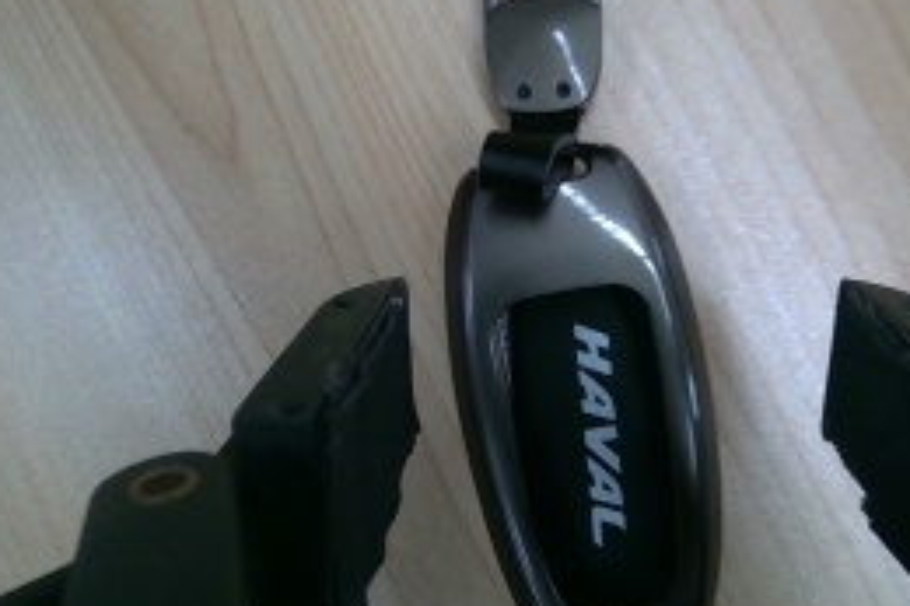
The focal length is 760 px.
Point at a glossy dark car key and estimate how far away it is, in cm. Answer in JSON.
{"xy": [575, 341], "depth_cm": 12.2}
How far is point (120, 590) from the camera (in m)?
0.054
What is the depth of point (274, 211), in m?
0.141
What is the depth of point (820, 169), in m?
0.140
